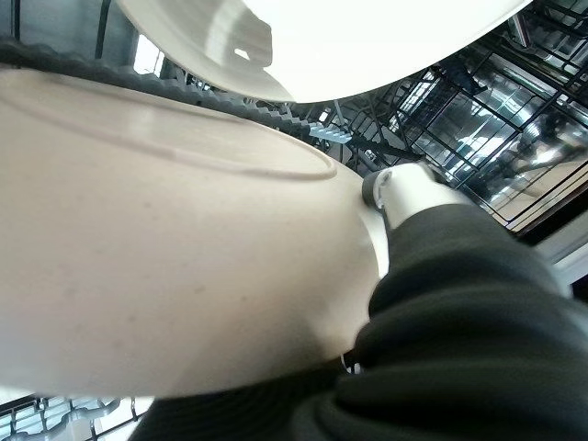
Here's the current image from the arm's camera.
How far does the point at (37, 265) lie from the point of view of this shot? Approx. 2.4 inches
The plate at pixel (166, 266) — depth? Approx. 2.7 inches
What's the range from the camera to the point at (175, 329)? Approx. 2.6 inches
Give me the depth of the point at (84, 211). Approx. 2.7 inches
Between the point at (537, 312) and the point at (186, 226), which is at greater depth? The point at (186, 226)
